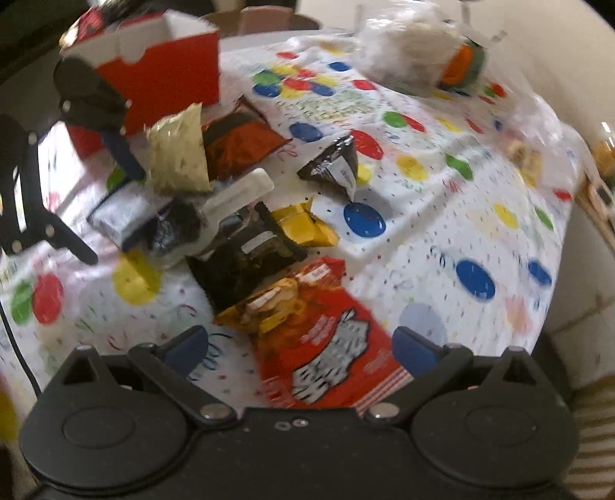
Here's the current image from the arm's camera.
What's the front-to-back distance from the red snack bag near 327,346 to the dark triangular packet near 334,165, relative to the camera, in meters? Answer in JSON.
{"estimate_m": 0.083}
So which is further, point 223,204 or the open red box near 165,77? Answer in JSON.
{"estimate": "open red box near 165,77"}
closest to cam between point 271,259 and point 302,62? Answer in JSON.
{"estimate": "point 271,259"}
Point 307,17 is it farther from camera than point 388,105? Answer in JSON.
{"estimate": true}
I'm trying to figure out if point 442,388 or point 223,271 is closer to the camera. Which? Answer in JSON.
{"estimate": "point 442,388"}
